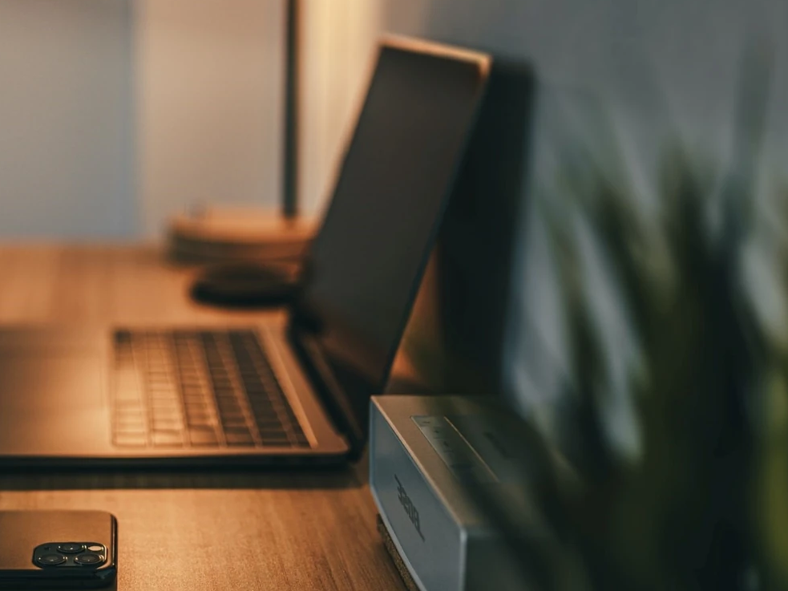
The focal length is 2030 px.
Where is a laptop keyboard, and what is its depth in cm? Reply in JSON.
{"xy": [199, 391], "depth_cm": 105.9}
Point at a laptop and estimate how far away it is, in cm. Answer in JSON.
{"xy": [244, 361], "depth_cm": 112.4}
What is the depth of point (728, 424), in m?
0.593
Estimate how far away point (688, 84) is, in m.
0.826
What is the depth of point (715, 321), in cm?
59.3
